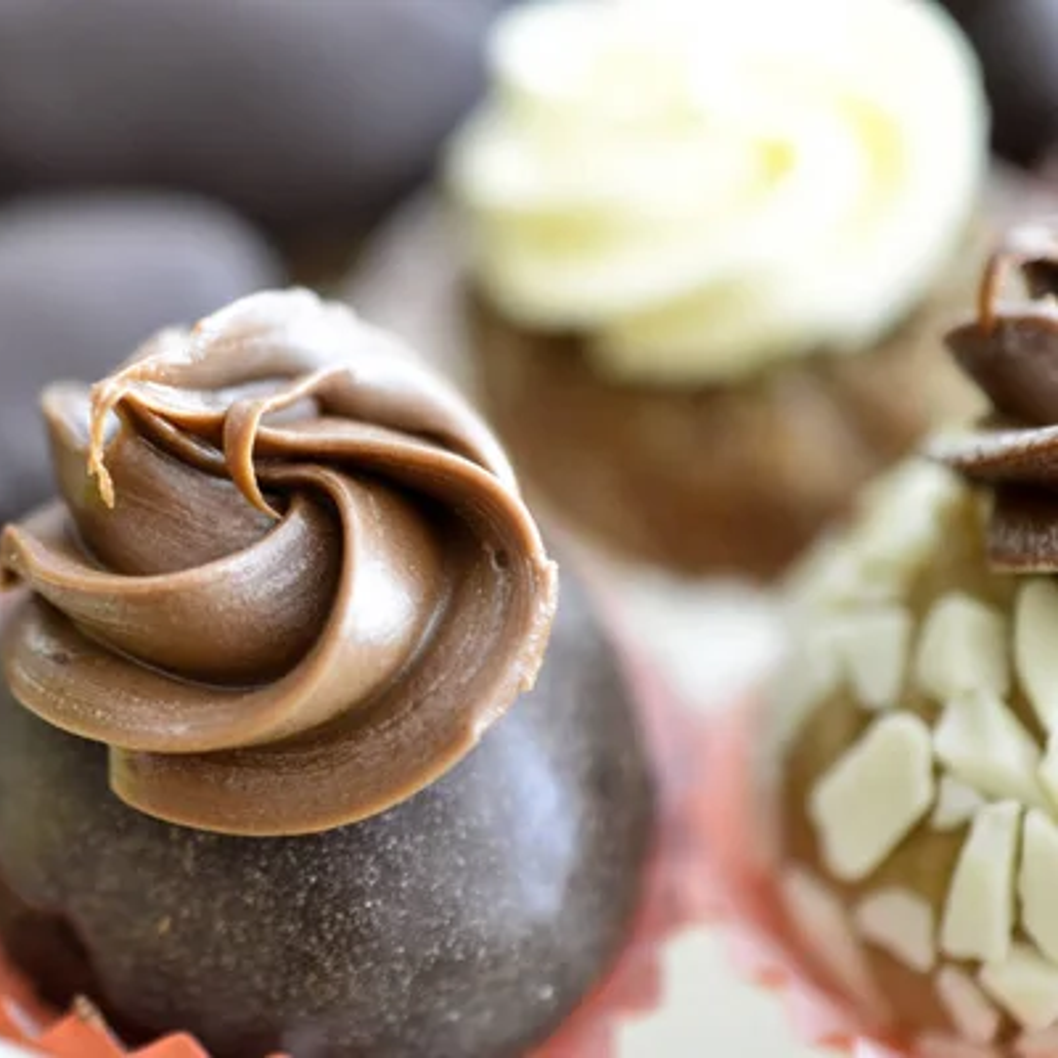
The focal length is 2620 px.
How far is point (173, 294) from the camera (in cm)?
18.0
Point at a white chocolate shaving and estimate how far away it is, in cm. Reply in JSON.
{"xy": [874, 794], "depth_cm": 13.6}
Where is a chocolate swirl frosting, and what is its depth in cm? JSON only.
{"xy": [273, 572], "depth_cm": 12.5}
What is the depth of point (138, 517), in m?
0.128
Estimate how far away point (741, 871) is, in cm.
15.4
